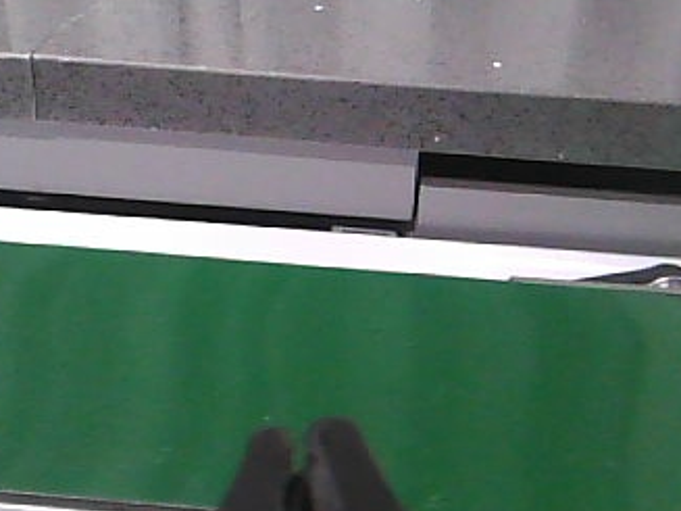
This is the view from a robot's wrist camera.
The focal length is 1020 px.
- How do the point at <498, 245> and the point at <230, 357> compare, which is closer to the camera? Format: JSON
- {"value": "point at <230, 357>"}
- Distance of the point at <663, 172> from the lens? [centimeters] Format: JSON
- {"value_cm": 60}
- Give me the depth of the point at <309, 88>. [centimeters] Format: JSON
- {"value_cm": 56}
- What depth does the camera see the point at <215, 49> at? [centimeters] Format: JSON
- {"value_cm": 59}
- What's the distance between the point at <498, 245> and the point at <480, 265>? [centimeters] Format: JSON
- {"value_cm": 4}
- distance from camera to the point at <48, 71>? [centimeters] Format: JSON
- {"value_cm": 56}
